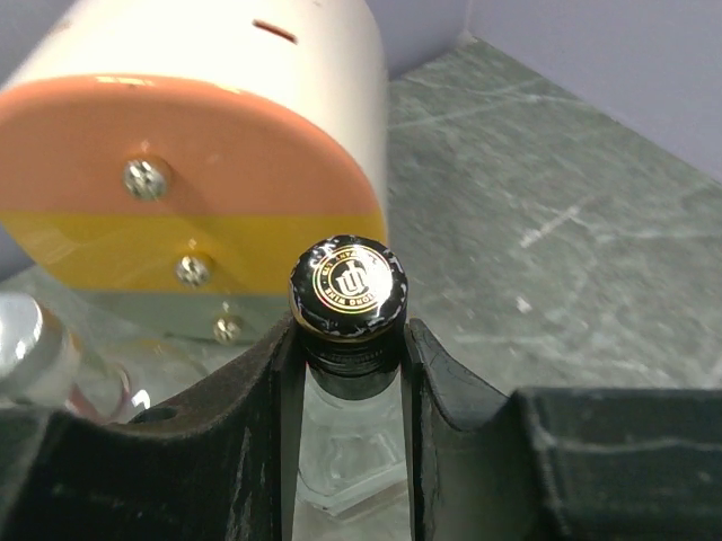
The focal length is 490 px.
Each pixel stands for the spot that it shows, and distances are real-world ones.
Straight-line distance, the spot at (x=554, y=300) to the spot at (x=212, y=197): 307 mm.
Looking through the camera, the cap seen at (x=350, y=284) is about 113 mm away.
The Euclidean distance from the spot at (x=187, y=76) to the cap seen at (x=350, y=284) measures 151 mm.
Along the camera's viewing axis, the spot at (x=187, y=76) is 212 mm out.
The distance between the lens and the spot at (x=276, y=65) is 233 mm.
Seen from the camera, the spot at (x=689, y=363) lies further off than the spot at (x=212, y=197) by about 131 mm.
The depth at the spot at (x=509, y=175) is 512 mm.
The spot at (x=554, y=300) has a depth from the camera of 426 mm.
